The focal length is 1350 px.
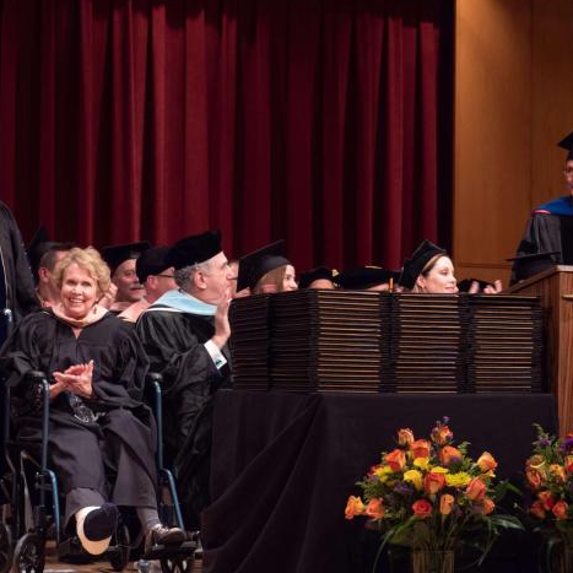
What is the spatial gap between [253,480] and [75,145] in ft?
17.0

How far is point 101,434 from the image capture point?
535cm

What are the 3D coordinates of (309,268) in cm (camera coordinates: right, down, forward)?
(17, -13, 969)

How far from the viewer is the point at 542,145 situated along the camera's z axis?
33.4 ft

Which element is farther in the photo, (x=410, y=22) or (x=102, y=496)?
(x=410, y=22)

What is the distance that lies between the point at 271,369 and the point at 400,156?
581cm

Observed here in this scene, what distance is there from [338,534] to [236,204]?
5889 millimetres

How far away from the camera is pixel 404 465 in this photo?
3817 mm

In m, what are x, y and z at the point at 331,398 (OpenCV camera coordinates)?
(0.13, 0.33, 3.98)

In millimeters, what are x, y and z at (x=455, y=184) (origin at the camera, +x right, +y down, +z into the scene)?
(1243, -748, 9936)

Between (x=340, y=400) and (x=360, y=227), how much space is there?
19.5ft

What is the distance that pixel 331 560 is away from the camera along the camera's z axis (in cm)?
391

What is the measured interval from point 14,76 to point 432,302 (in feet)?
17.0

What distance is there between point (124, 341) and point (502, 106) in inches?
207

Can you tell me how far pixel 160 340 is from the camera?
5.97 metres

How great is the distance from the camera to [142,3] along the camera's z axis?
359 inches

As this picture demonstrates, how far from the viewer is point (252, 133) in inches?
376

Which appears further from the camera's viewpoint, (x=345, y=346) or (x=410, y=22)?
(x=410, y=22)

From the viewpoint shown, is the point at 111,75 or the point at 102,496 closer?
the point at 102,496

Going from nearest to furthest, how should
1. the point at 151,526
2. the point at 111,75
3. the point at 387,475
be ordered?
the point at 387,475 < the point at 151,526 < the point at 111,75

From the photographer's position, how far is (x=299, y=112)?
9.72 meters

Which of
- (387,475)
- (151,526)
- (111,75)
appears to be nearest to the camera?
(387,475)

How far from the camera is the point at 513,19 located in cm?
1016
